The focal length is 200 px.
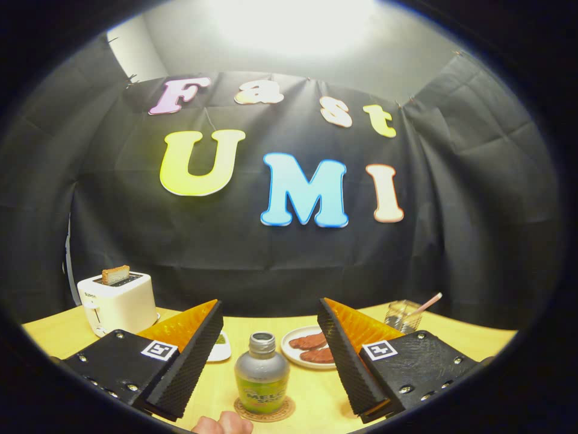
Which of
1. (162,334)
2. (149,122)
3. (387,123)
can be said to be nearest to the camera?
(162,334)

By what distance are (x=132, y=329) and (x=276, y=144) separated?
2.532ft

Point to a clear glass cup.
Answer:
[403,316]

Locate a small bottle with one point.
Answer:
(261, 375)

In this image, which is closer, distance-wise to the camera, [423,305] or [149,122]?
[423,305]

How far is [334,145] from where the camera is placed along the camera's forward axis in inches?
29.81

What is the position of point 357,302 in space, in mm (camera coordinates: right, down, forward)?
(273, 373, 662)

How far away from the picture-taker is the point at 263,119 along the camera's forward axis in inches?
27.62

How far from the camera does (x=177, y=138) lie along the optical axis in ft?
1.966

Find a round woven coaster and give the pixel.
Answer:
(280, 414)

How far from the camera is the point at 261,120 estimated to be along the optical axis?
27.47 inches

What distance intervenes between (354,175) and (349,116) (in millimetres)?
389

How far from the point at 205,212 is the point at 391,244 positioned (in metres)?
0.730

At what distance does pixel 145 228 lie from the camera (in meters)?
0.524

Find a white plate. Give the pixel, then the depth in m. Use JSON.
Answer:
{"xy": [295, 355], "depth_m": 0.301}

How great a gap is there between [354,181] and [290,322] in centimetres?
62.9

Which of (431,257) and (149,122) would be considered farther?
(431,257)

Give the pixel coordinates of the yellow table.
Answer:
[315, 392]

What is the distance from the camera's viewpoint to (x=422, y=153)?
2.923 ft

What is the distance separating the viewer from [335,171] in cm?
72.6

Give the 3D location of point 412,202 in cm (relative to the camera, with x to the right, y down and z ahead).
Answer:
(60.2, -8.8, 82.8)

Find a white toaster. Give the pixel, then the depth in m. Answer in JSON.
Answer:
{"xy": [118, 303], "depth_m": 0.227}

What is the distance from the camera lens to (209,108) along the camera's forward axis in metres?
0.662
